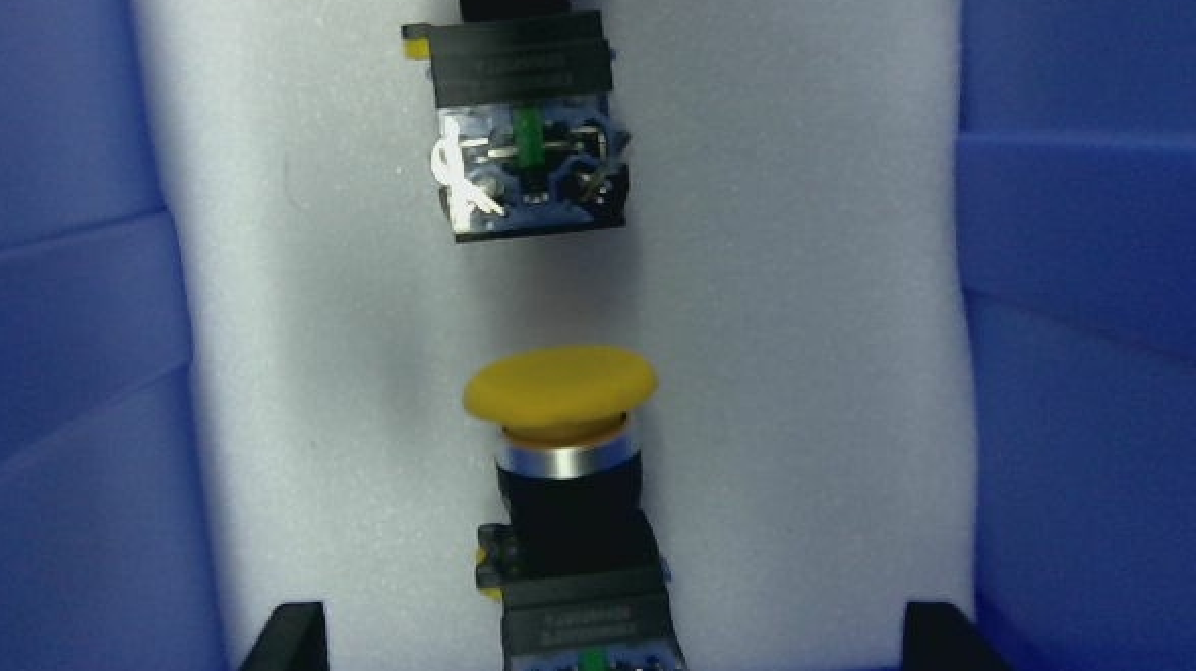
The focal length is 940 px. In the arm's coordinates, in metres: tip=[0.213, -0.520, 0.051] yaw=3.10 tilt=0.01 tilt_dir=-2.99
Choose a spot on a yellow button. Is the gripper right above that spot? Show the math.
Yellow button: at (568, 543)
Spot straight below the gripper: (615, 568)
Gap right in the picture ≈ -0.009 m
Gap up in the picture ≈ 0.004 m
Picture right, in the arm's axes = (cos(yaw), sin(yaw)) = (cos(3.10), sin(3.10)) = (-0.999, 0.042)
Picture up, in the arm's axes = (-sin(yaw), cos(yaw)) = (-0.042, -0.999)
Move = gap right * picture right + gap up * picture up = -0.009 * (-0.999, 0.042) + 0.004 * (-0.042, -0.999) = (0.009, -0.004) m
Target = tip + move = (0.213, -0.520) + (0.009, -0.004) = (0.222, -0.524) m
Length of the move = sqrt(0.009^2 + (-0.004)^2) = 0.010 m
Lined up (within 0.02 m)? 0.010 < 0.02, so yes
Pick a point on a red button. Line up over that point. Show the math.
Red button: at (505, 17)
Spot straight below the gripper: (615, 568)
Gap right in the picture ≈ -0.018 m
Gap up in the picture ≈ 0.103 m
Picture right, in the arm's axes = (cos(yaw), sin(yaw)) = (cos(3.10), sin(3.10)) = (-0.999, 0.042)
Picture up, in the arm's axes = (-sin(yaw), cos(yaw)) = (-0.042, -0.999)
Move = gap right * picture right + gap up * picture up = -0.018 * (-0.999, 0.042) + 0.103 * (-0.042, -0.999) = (0.014, -0.104) m
Target = tip + move = (0.213, -0.520) + (0.014, -0.104) = (0.227, -0.624) m
Length of the move = sqrt(0.014^2 + (-0.104)^2) = 0.105 m
Lined up before moving (within 0.02 m)? 0.105 >= 0.02, so no
